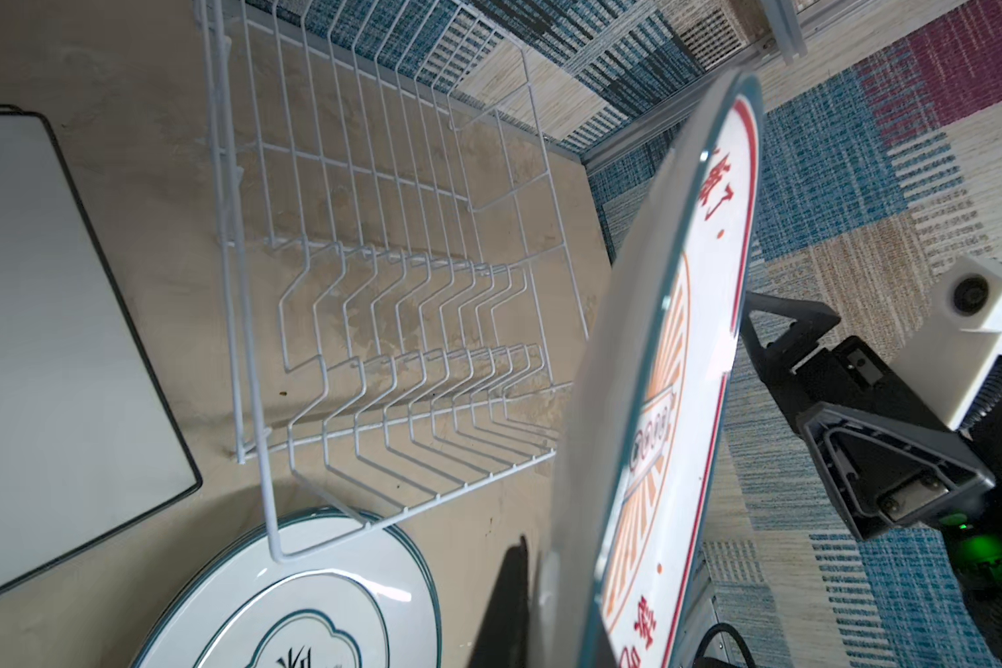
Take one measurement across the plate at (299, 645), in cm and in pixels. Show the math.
Physical size ≈ 19.0 cm
Edge pixels: (154, 628), (440, 628)
Size in pixels = 440 - 154 = 286 px
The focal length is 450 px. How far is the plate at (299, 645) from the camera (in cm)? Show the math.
Distance = focal length × physical size / size in pixels = 450 × 19.0 / 286 = 29.9 cm
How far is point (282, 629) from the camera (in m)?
0.293
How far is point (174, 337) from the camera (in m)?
0.303
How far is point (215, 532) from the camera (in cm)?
29.3
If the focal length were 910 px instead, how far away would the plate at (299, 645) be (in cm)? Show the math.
Distance = focal length × physical size / size in pixels = 910 × 19.0 / 286 = 60.5 cm
